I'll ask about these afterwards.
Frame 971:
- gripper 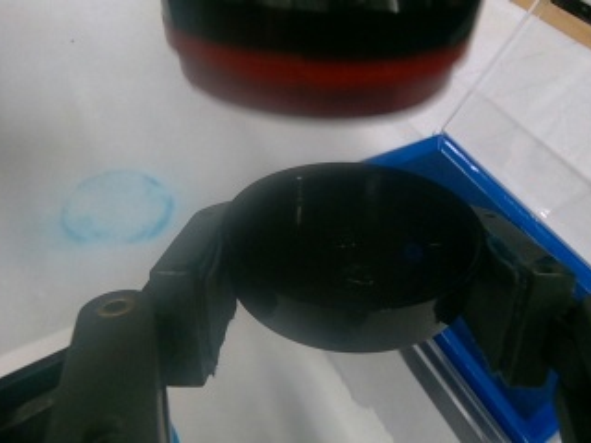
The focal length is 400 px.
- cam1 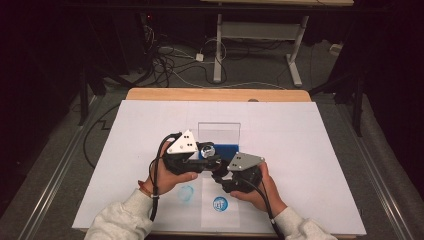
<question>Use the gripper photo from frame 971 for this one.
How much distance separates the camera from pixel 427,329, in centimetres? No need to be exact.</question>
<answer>7 centimeters</answer>
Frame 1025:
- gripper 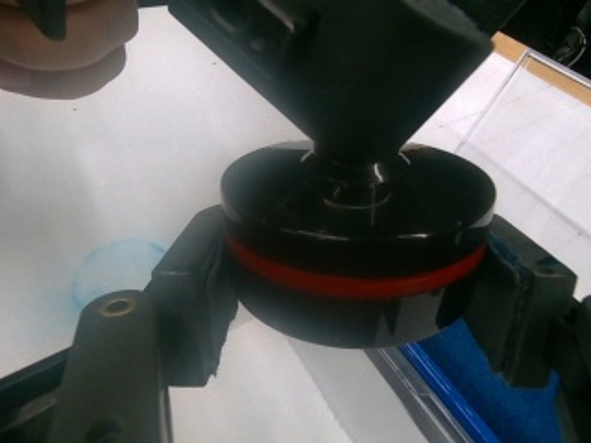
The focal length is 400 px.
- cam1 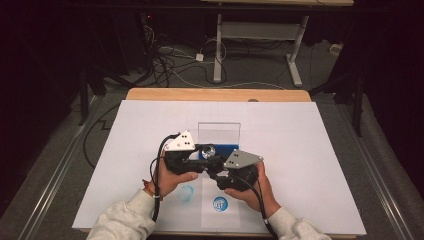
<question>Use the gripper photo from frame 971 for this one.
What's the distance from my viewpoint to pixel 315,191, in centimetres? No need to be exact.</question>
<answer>9 centimeters</answer>
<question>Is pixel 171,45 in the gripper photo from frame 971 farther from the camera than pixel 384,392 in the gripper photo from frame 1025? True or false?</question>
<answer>true</answer>
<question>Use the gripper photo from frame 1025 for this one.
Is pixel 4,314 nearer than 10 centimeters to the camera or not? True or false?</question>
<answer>false</answer>
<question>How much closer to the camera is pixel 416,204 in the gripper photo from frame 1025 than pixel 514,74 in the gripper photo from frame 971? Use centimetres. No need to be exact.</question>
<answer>22 centimeters</answer>
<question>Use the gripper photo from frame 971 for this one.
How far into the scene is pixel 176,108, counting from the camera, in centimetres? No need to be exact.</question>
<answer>23 centimeters</answer>
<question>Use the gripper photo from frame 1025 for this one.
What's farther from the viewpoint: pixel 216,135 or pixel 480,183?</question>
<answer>pixel 216,135</answer>
